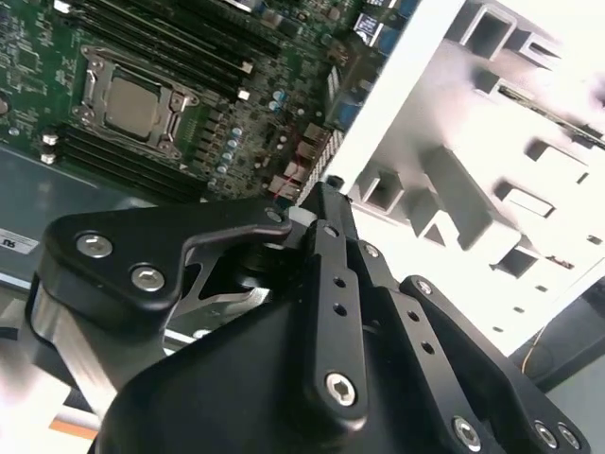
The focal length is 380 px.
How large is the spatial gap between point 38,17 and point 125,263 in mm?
334

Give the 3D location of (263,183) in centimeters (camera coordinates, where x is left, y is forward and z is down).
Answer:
(3.7, 36.9, -4.0)

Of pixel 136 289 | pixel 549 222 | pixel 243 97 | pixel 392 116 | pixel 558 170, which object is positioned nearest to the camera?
pixel 136 289

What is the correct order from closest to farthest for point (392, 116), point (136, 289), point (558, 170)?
point (136, 289), point (392, 116), point (558, 170)

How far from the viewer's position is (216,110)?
1.079ft

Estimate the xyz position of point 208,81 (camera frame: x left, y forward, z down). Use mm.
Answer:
(79, 318, -121)

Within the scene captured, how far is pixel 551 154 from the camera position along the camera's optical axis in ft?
1.12

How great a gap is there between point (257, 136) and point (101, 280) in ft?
0.95

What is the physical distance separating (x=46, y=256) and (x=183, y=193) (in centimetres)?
31.6

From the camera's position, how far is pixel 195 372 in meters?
0.06

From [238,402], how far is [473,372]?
0.223 feet

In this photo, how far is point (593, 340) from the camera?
1.61 m

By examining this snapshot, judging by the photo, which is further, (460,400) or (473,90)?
(473,90)

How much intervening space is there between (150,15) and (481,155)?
1.031 ft

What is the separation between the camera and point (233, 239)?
10.2 centimetres

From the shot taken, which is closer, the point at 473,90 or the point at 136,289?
the point at 136,289

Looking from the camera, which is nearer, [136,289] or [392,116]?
[136,289]

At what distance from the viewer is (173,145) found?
1.149 ft

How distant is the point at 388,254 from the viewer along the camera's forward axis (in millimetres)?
431

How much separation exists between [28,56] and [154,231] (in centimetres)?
33.3

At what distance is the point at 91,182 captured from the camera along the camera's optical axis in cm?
37.0

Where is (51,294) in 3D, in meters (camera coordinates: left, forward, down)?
(0.049, 0.073, 0.014)

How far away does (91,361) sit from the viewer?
0.07 meters
